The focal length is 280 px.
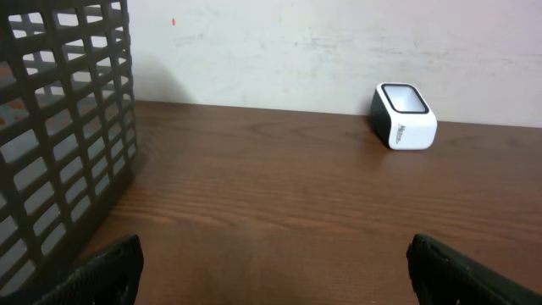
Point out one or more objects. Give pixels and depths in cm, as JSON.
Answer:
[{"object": "basket", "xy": [58, 127], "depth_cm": 20.7}, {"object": "scanner", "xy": [403, 116], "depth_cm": 45.9}]

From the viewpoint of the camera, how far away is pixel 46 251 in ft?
0.717

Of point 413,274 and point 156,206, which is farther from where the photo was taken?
point 156,206

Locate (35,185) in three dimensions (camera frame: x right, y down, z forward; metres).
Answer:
(-0.170, 0.024, 0.196)

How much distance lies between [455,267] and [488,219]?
0.374m

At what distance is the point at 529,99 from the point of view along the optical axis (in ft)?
1.912

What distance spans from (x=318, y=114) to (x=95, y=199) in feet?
1.476

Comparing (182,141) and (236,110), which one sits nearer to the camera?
(182,141)

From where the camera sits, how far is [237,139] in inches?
19.31

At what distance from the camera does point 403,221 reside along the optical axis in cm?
34.2

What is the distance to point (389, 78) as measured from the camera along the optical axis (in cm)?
56.3

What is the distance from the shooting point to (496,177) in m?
0.440

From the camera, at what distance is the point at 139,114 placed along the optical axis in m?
0.547

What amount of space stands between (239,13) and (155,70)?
8.35 inches

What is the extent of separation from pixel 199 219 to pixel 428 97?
1.752 ft

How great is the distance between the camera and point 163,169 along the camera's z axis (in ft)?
1.316

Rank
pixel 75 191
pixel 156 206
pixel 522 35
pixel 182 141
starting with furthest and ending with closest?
pixel 522 35 > pixel 182 141 > pixel 156 206 > pixel 75 191

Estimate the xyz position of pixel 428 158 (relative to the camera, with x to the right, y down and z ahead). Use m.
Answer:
(0.274, 0.008, 0.480)
